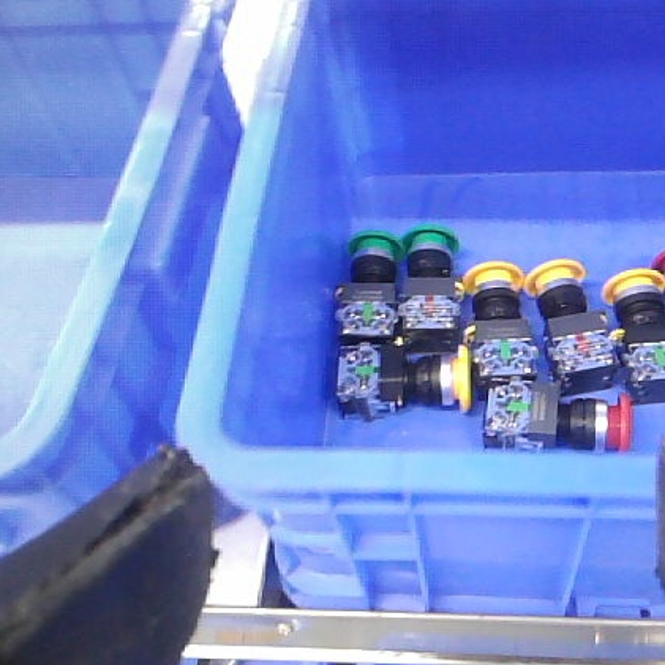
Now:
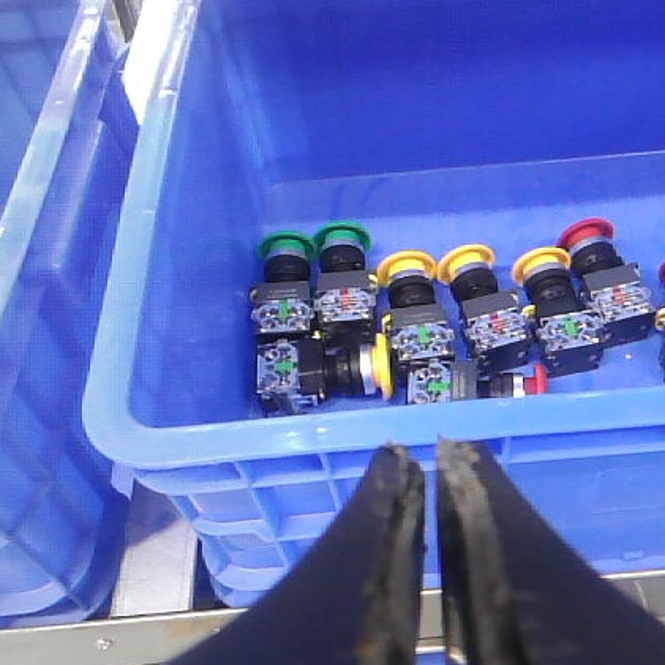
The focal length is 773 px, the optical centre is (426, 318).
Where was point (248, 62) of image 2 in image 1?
[352, 56]
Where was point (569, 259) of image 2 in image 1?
[664, 283]
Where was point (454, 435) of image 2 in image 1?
[542, 488]
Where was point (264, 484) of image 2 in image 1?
[345, 510]
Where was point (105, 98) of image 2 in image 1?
[210, 90]
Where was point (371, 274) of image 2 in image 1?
[458, 281]
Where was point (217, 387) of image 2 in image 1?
[298, 385]
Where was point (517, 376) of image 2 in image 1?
[600, 404]
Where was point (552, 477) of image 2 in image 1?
[635, 530]
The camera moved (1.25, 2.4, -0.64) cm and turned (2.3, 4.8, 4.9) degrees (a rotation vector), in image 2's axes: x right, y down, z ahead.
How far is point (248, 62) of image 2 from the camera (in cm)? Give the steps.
In image 1: (352, 56)
Lens distortion: small
Without the rotation = (352, 56) rotated by (-2.3, -4.8, -4.9) degrees = (266, 97)
Disparity in y = 97 - 62 = 35 px
Pixels from centre = 97 - 318 = -221 px
Depth = (focal length × move down - pixels from centre × move ahead) / disparity = (773 × 2.4 - (-221) × (-0.64)) / 35 = (1855.2 - 141.44) / 35 = 1713.76 / 35 = 49.0 cm
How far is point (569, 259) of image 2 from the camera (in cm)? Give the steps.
In image 1: (664, 283)
Lens distortion: small
Without the rotation = (664, 283) rotated by (-2.3, -4.8, -4.9) degrees = (592, 297)
Disparity in y = 297 - 259 = 38 px
Pixels from centre = 297 - 318 = -21 px
Depth = (focal length × move down - pixels from centre × move ahead) / disparity = (773 × 2.4 - (-21) × (-0.64)) / 38 = (1855.2 - 13.44) / 38 = 1841.76 / 38 = 48.5 cm
